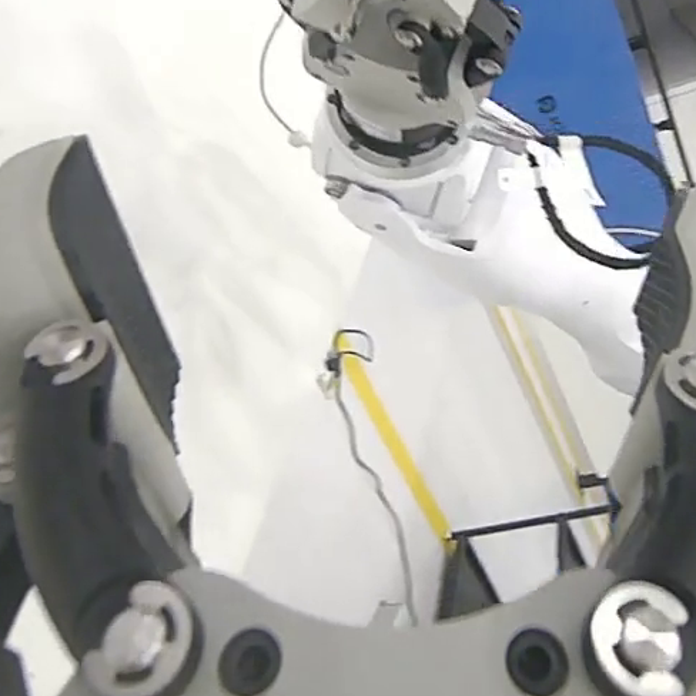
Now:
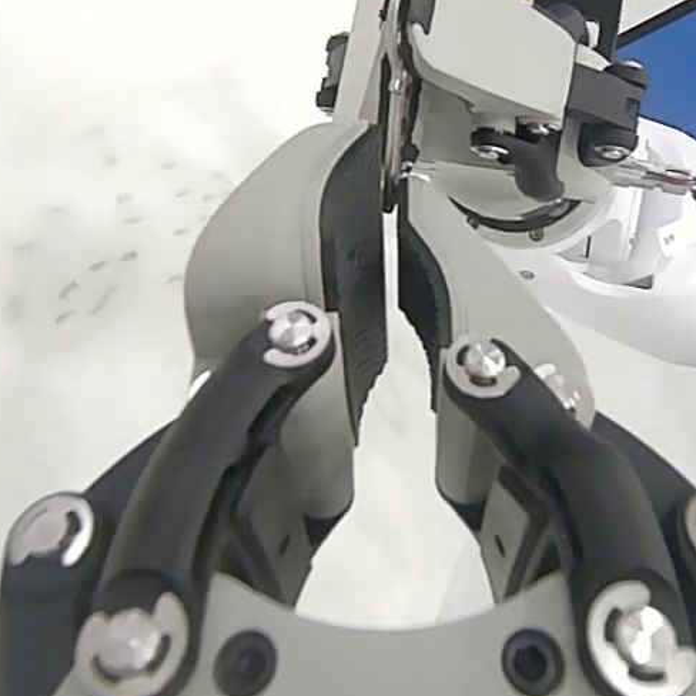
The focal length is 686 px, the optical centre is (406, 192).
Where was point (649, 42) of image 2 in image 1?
hidden
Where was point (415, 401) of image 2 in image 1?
[230, 357]
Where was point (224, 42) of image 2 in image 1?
[47, 7]
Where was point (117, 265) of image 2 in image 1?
out of view
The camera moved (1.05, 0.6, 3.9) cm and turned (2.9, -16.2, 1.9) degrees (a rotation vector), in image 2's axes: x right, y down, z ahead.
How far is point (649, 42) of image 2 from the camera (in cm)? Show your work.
In image 1: hidden, so can't triangulate
Depth by eye: about 274.5 cm
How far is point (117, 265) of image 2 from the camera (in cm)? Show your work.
In image 1: out of view, so can't triangulate
Depth by eye: about 26.5 cm
